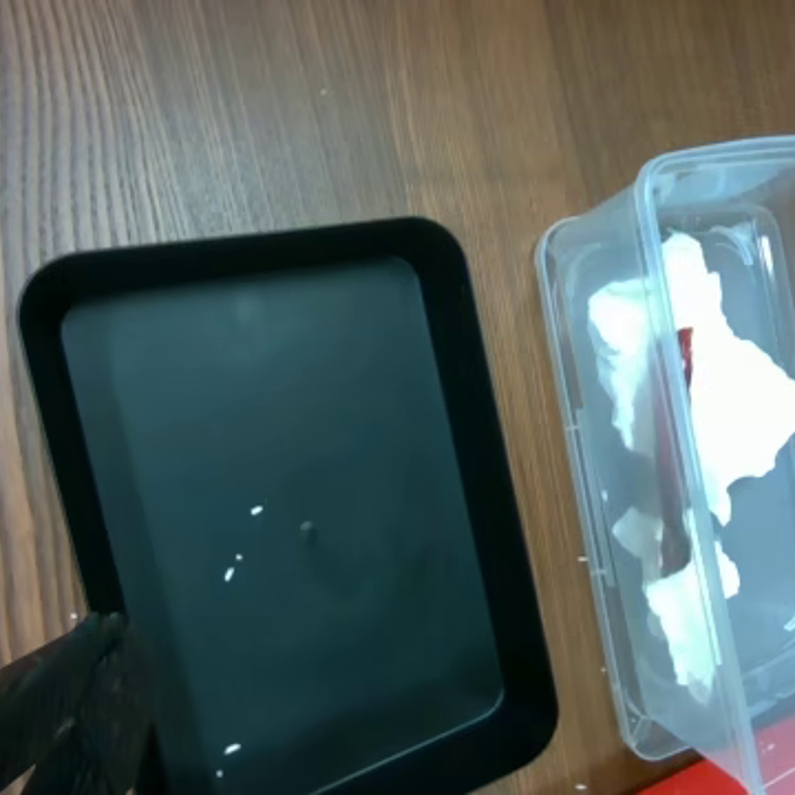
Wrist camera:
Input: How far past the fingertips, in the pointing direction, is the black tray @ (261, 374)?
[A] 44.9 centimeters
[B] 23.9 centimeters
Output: B
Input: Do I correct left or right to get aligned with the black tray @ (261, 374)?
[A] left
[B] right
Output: A
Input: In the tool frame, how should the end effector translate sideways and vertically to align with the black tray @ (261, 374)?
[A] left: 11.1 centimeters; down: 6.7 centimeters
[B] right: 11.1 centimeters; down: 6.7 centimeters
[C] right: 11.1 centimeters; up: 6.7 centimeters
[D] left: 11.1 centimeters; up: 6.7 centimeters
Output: A
